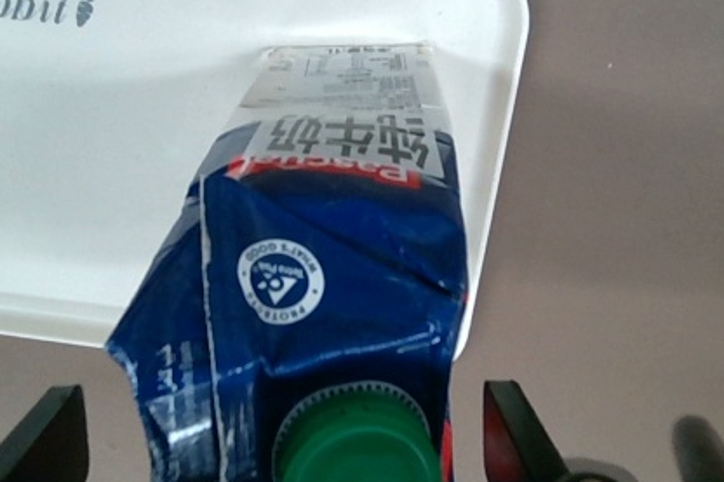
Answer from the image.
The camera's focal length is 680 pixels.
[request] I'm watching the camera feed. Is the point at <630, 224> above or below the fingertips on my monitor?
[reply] above
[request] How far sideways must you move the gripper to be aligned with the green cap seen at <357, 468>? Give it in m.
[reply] 0.015 m right
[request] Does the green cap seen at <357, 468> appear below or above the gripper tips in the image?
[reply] below
